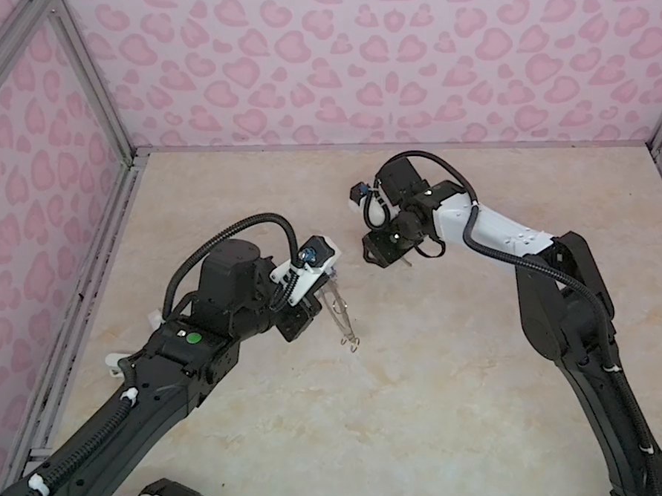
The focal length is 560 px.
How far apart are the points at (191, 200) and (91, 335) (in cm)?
32.0
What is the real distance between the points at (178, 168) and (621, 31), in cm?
94.2
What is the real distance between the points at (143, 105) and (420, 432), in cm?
85.3
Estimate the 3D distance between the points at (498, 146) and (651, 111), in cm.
33.3
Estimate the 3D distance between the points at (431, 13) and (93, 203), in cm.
78.2
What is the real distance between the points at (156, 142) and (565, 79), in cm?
90.2
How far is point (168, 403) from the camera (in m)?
0.526
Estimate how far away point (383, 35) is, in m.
1.060
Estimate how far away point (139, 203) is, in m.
1.150
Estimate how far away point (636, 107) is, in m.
1.201
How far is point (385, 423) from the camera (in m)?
0.859
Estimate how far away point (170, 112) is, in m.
1.196
